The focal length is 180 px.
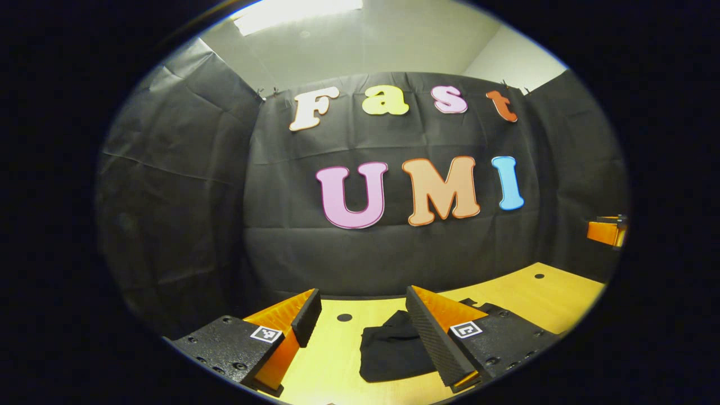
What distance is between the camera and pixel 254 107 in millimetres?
828

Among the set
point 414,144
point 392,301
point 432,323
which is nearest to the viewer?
point 432,323

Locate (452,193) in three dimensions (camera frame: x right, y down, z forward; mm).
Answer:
(395, -56, 687)

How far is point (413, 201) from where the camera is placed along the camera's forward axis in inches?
28.14

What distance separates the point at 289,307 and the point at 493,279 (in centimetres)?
96.4

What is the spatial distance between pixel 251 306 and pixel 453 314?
0.977 metres

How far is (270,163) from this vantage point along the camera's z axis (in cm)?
84.2

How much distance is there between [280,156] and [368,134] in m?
0.472

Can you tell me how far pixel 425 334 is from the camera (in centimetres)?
7.9

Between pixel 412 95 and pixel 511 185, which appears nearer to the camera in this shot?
pixel 511 185

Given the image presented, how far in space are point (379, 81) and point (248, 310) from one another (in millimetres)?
1581

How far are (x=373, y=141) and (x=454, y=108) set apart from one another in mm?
506

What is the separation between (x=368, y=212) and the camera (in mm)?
744

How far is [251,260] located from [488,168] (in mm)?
1300

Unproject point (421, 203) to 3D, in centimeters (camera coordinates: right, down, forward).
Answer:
(25.4, -0.7, 70.8)

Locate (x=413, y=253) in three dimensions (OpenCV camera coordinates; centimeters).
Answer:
(22.4, 23.2, 69.4)

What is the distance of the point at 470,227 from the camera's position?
66.2 centimetres

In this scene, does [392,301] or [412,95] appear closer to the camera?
[392,301]

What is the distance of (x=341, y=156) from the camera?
789 millimetres

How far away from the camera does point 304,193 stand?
0.799m

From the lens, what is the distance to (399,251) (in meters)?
0.705

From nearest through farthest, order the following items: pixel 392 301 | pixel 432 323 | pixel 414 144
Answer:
pixel 432 323 < pixel 392 301 < pixel 414 144
